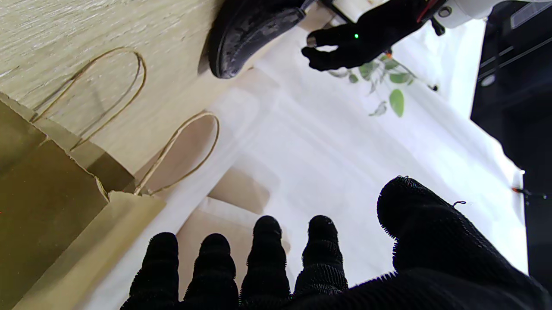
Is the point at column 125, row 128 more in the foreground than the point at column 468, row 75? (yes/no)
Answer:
yes
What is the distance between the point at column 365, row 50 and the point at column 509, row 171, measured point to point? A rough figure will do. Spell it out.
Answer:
ninety-four centimetres
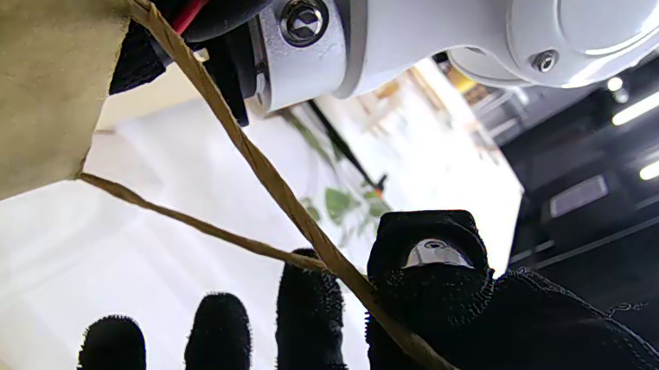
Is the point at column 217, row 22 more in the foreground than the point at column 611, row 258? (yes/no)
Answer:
yes
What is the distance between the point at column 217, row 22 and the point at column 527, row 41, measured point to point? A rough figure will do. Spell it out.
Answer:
seven centimetres
